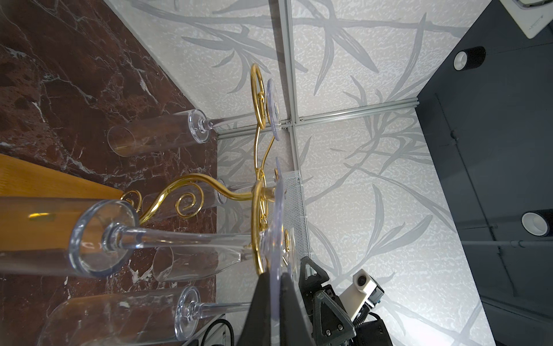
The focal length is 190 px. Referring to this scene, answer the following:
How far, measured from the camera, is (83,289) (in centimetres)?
31.2

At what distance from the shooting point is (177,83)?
2.221ft

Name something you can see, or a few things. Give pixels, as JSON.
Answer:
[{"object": "wine glass rack", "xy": [263, 193]}]

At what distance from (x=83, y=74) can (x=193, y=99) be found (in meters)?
0.432

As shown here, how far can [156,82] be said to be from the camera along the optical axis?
545 millimetres

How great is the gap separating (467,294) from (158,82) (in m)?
1.209

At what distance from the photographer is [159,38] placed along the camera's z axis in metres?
0.541

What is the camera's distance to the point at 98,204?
0.364ft

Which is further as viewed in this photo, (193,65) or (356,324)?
(193,65)

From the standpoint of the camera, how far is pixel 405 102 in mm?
893

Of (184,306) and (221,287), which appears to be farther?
(221,287)

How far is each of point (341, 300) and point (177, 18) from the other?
2.398 ft

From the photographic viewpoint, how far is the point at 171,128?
0.864ft

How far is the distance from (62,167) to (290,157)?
74.8 centimetres

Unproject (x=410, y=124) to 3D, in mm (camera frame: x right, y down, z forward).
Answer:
(621, -204, 888)

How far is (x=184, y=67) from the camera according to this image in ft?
2.074

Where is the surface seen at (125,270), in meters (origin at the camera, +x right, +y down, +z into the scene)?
(-0.300, 0.183, 0.387)

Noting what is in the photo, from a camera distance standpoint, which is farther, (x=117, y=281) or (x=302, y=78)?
(x=302, y=78)
